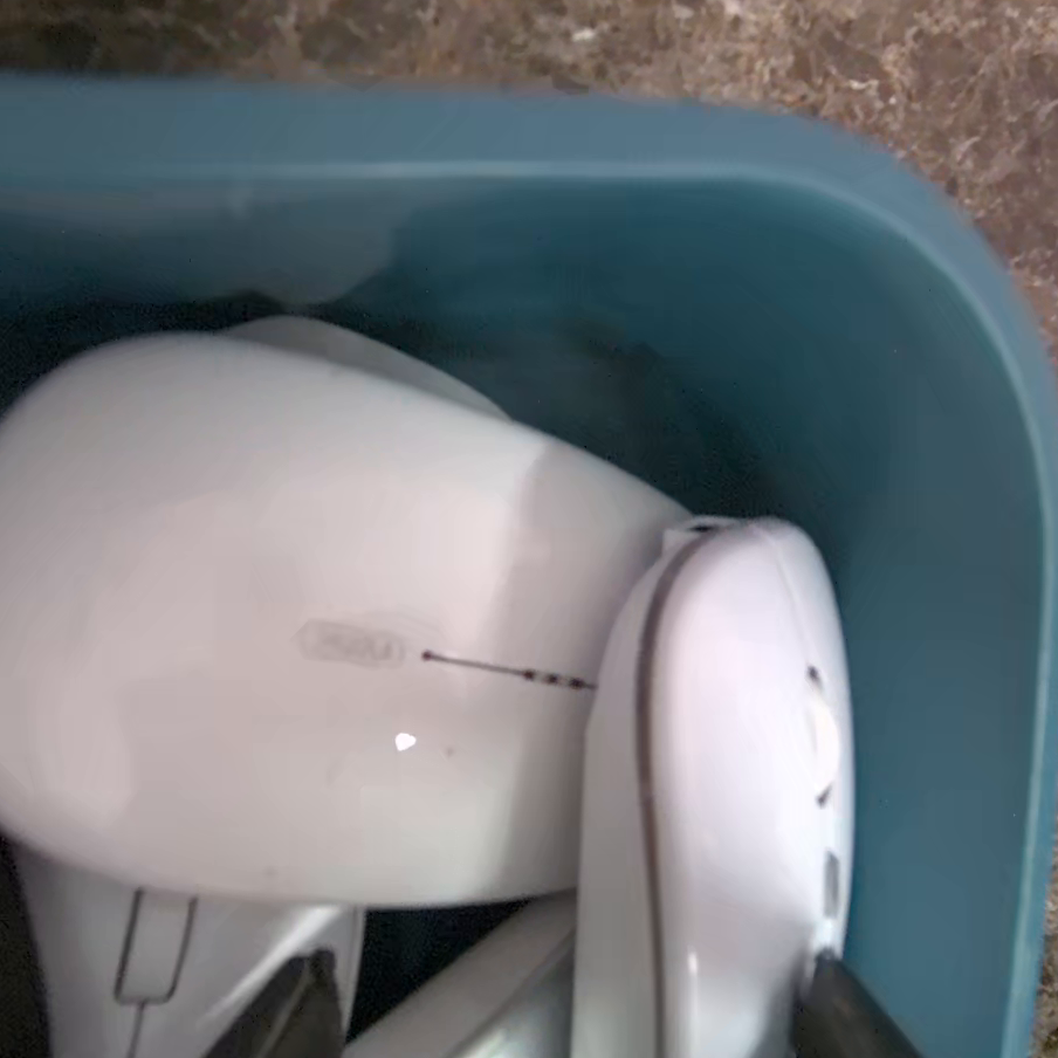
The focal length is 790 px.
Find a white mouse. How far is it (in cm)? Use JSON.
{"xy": [718, 797], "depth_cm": 8.0}
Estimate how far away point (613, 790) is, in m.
0.082
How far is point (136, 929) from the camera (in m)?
0.095
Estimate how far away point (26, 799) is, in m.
0.074
